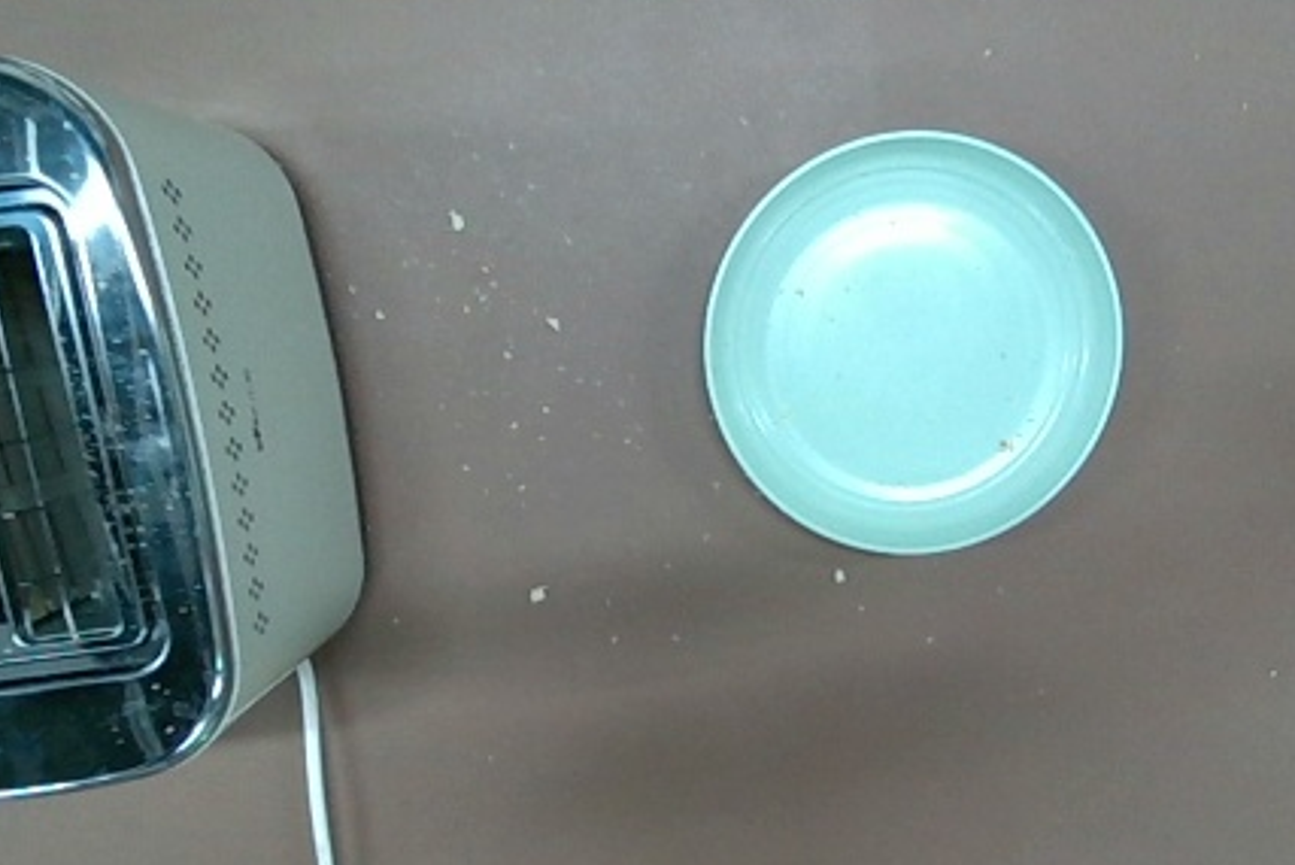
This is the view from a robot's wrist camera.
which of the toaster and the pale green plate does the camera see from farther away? pale green plate
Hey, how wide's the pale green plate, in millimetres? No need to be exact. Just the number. 200
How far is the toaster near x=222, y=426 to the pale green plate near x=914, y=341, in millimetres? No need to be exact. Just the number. 309
